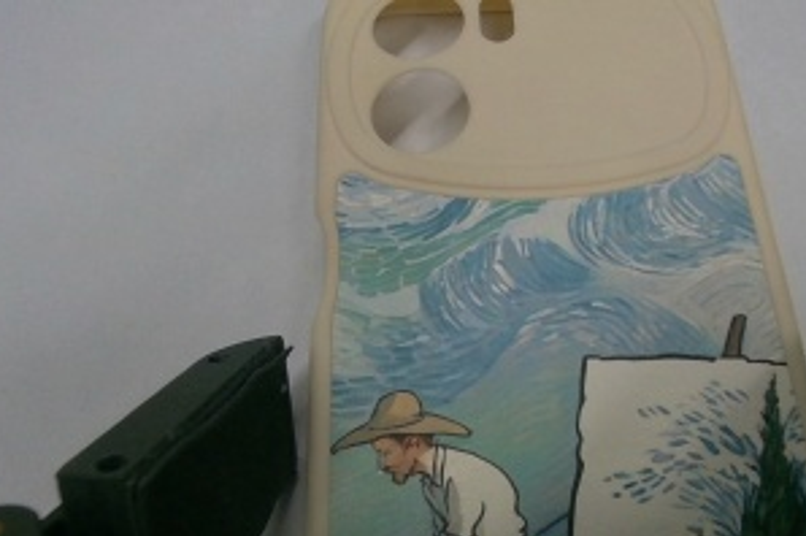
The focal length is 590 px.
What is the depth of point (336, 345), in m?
0.093
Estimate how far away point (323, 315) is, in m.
0.095
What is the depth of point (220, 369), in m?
0.075
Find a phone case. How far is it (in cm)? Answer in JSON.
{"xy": [574, 496], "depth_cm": 8.5}
